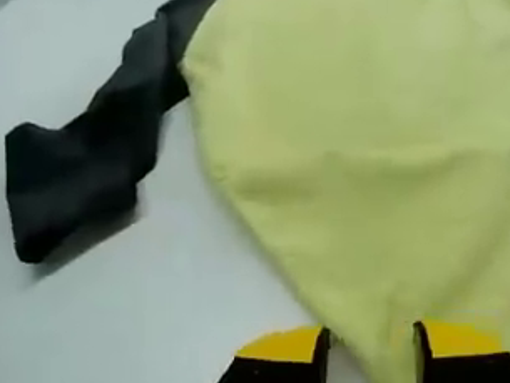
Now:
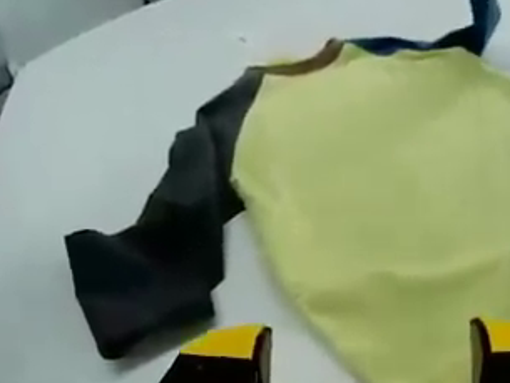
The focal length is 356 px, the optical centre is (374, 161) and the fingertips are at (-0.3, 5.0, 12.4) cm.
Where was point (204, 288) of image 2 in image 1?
[129, 175]
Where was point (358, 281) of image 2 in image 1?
[299, 164]
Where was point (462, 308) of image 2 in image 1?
[426, 204]
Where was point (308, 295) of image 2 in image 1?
[236, 177]
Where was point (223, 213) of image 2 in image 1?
[165, 100]
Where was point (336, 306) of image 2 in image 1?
[269, 191]
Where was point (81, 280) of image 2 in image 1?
[12, 179]
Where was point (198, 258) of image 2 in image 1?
[129, 145]
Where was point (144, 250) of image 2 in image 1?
[77, 140]
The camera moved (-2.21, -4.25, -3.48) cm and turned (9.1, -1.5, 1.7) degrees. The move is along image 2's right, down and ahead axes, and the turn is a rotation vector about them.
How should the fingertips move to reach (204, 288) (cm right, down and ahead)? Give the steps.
Match in image 1: (129, 175)
Lens distortion: too large to triangulate
Depth ≈ 19.7 cm
Right of the camera ≈ -10.8 cm
Down from the camera ≈ 8.0 cm
Offset = (right, down, depth) − fingertips = (-10.8, 8.0, 19.7) − (-0.3, 5.0, 12.4) = (-10.5, 3.0, 7.3) cm
Is that point where the fingertips would close? no
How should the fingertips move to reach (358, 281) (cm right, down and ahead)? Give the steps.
Match in image 1: (299, 164)
Lens distortion: too large to triangulate
Depth ≈ 20.7 cm
Right of the camera ≈ -1.0 cm
Down from the camera ≈ 7.3 cm
Offset = (right, down, depth) − fingertips = (-1.0, 7.3, 20.7) − (-0.3, 5.0, 12.4) = (-0.7, 2.3, 8.3) cm
Is that point where the fingertips would close? no
